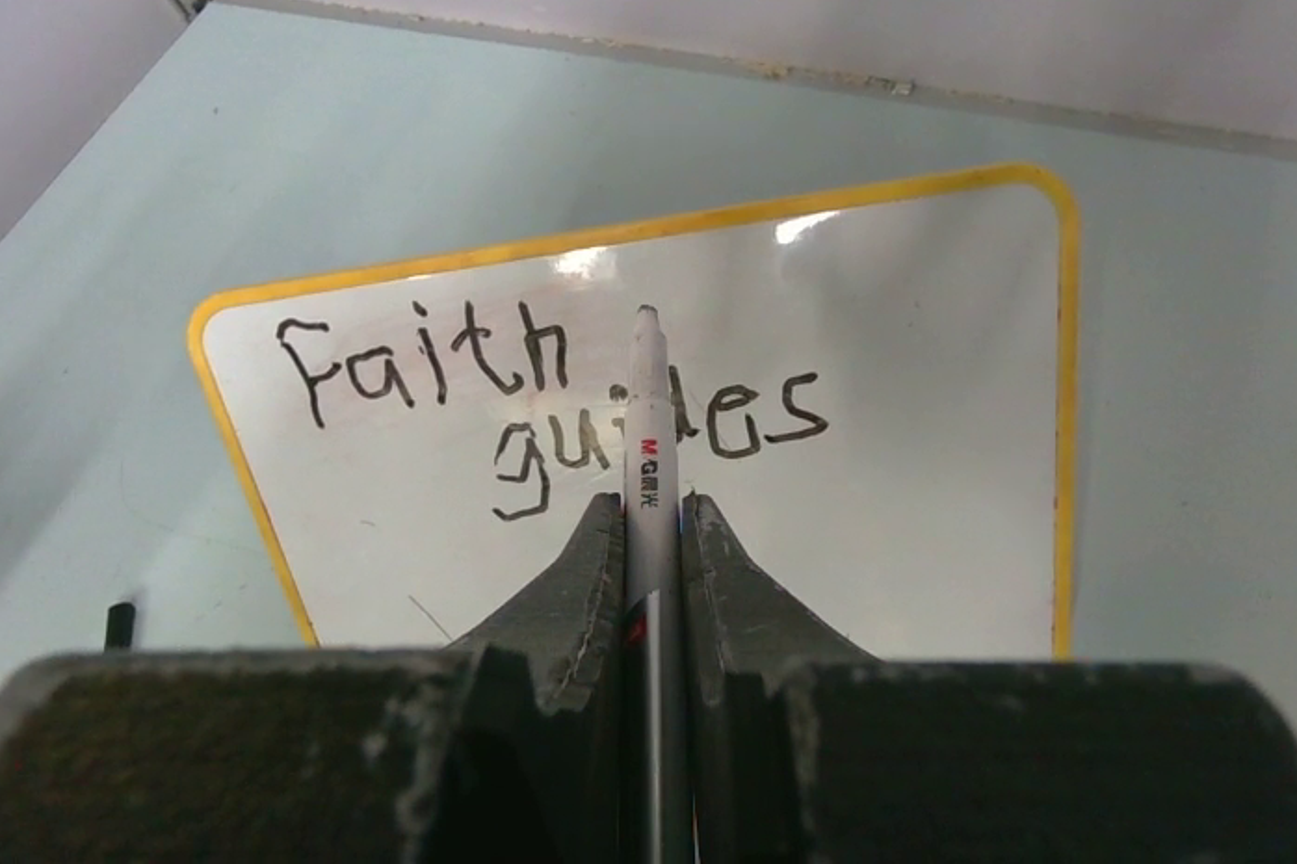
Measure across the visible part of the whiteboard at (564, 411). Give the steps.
Real size ≈ 29.8 cm
Edges: (214, 411), (1073, 411)
Size in pixels = 1073 - 214 = 859 px
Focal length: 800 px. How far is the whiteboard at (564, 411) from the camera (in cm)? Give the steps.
Distance from the camera = focal length · real size / size in pixels = 800 · 29.8 / 859 = 27.8 cm
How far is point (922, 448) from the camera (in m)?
0.270
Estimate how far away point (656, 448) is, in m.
0.138
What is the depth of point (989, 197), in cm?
23.8
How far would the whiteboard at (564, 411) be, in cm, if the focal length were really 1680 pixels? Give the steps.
Distance from the camera = focal length · real size / size in pixels = 1680 · 29.8 / 859 = 58.3 cm
